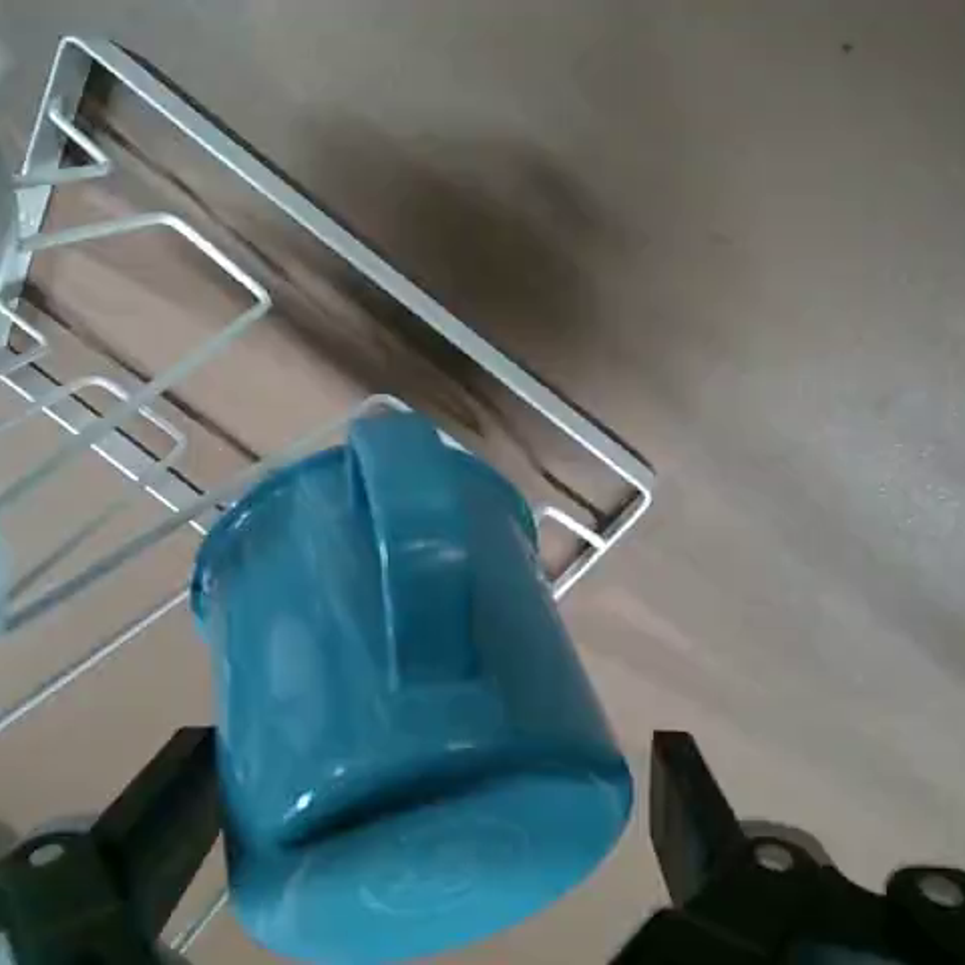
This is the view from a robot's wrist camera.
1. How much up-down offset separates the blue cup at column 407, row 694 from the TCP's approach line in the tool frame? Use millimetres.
up 27 millimetres
